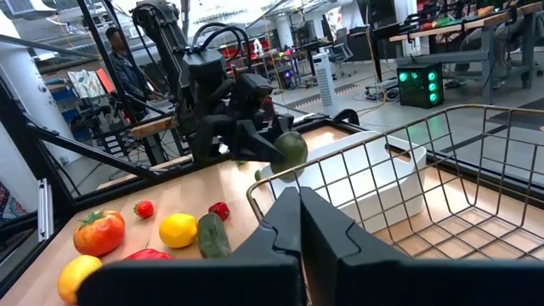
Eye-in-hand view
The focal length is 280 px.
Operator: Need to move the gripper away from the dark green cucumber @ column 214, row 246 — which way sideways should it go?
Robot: right
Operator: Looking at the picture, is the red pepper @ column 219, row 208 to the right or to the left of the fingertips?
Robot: left
